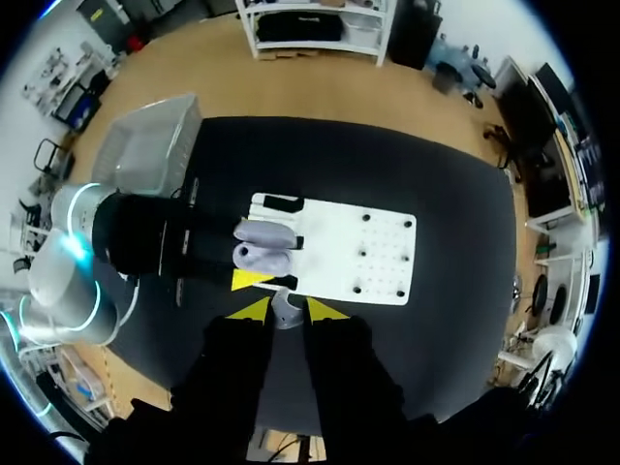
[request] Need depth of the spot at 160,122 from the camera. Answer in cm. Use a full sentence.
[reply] The spot at 160,122 lies at roughly 41.4 cm from the camera.
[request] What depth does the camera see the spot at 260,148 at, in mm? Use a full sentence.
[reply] Relative to the camera, the spot at 260,148 sits at a depth of 383 mm.
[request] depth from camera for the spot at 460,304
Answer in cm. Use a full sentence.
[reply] The range from the camera to the spot at 460,304 is 29.6 cm.
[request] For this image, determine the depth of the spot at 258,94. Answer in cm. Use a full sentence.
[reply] The camera is separated from the spot at 258,94 by 133.7 cm.
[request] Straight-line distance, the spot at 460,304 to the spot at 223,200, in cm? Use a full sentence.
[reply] The distance separating the spot at 460,304 and the spot at 223,200 is roughly 52.3 cm.
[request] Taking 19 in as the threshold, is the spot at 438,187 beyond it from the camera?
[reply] no
